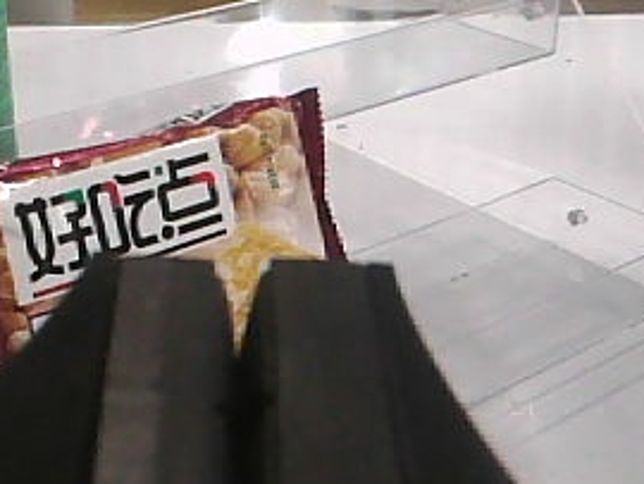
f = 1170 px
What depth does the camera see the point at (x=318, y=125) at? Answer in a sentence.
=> The depth of the point at (x=318, y=125) is 0.415 m.
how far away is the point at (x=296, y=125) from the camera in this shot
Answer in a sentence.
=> Seen from the camera, the point at (x=296, y=125) lies at a depth of 0.408 m.
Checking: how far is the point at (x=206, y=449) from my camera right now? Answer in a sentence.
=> The point at (x=206, y=449) appears at a camera distance of 0.088 m.
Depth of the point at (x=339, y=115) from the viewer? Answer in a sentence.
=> The scene depth at the point at (x=339, y=115) is 0.476 m.
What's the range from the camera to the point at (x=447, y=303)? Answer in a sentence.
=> The camera is separated from the point at (x=447, y=303) by 0.533 m.
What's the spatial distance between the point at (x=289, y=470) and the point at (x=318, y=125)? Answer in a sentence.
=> The distance of the point at (x=289, y=470) from the point at (x=318, y=125) is about 0.337 m.
